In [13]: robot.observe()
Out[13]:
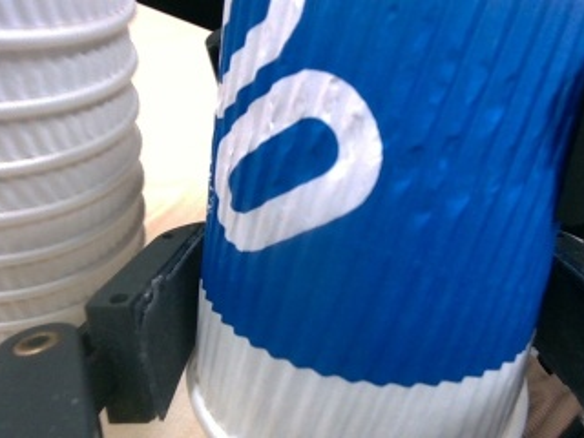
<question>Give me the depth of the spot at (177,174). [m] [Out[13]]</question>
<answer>0.285 metres.</answer>
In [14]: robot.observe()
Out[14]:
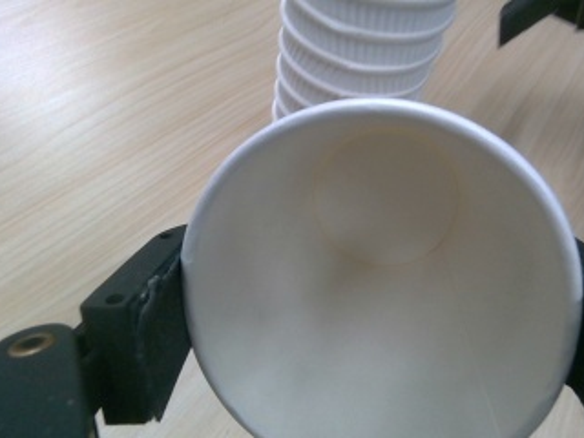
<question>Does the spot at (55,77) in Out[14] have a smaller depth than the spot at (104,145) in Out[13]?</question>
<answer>No.</answer>
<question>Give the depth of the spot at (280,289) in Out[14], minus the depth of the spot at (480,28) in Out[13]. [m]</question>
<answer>0.061 metres.</answer>
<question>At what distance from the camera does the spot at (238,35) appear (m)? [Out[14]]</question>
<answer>0.355 metres.</answer>
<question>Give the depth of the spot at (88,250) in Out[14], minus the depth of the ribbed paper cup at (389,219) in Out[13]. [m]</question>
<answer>0.172 metres.</answer>
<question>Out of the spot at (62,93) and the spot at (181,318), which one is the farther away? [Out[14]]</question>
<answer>The spot at (62,93).</answer>
